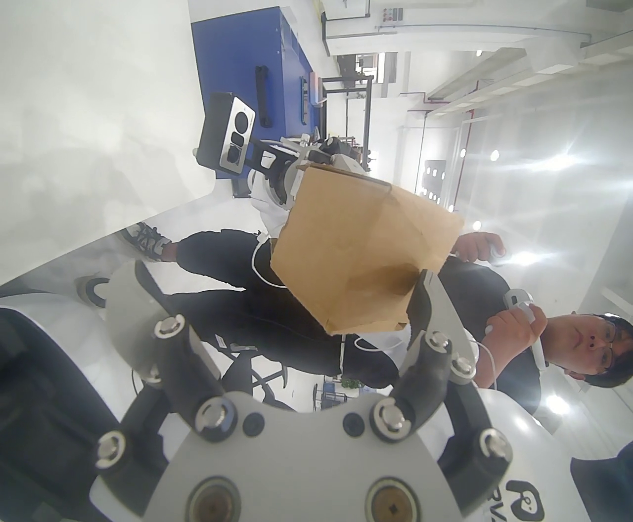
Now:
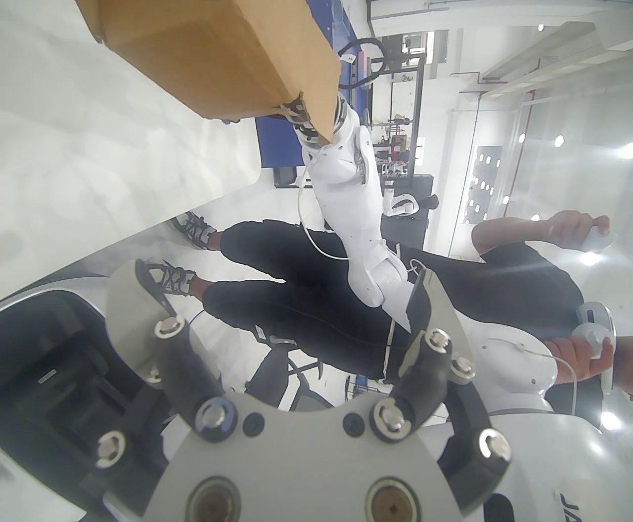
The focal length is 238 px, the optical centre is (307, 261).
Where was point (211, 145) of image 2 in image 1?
[163, 158]
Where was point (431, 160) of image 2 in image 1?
[385, 172]
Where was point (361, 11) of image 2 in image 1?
[316, 30]
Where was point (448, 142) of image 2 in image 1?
[399, 156]
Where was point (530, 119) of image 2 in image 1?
[470, 136]
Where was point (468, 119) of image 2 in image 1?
[416, 136]
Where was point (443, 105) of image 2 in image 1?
[394, 122]
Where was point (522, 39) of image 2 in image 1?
[463, 63]
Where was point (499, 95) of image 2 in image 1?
[442, 114]
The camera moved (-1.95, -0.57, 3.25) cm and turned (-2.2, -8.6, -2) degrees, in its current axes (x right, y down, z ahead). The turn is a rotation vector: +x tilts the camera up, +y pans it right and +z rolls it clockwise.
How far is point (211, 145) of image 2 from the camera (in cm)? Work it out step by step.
Match in image 1: (163, 158)
Lens distortion: small
Corrected for the turn = (163, 158) rotated by (2.2, 8.6, 2) degrees = (210, 151)
Disparity in y = 151 − 145 = 6 px, too small to triangulate
Depth ≈ 41.4 cm
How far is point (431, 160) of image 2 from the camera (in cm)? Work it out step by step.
Match in image 1: (385, 172)
Lens distortion: small
Corrected for the turn = (385, 172) rotated by (2.2, 8.6, 2) degrees = (432, 159)
Disparity in x = 432 − 431 = 1 px, too small to triangulate
Depth ≈ 625.6 cm
